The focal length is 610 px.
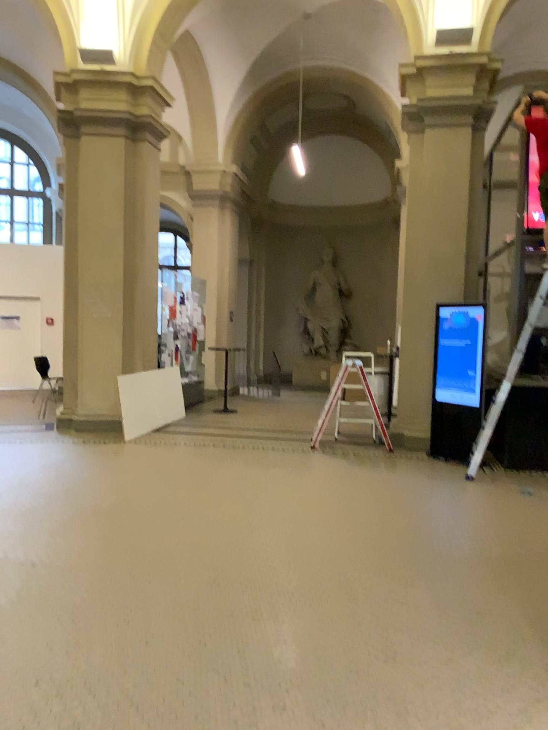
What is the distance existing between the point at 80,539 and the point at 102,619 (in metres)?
1.14

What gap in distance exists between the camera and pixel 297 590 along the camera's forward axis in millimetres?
3406

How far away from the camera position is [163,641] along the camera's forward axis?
2.82 meters

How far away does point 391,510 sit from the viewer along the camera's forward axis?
16.2ft

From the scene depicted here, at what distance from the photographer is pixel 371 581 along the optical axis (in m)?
3.56

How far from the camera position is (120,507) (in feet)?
15.5

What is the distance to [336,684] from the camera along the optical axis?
2537 millimetres

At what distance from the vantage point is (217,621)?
119 inches

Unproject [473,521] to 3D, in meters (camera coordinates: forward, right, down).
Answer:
(4.69, 1.54, 1.23)

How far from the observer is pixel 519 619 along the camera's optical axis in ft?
10.4

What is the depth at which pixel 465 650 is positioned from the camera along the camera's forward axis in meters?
2.83

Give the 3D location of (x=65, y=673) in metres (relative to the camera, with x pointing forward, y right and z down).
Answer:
(2.56, -0.88, 1.31)

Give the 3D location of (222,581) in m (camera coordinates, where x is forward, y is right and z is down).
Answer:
(3.49, -0.30, 1.26)

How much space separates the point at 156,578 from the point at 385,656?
1.40 m
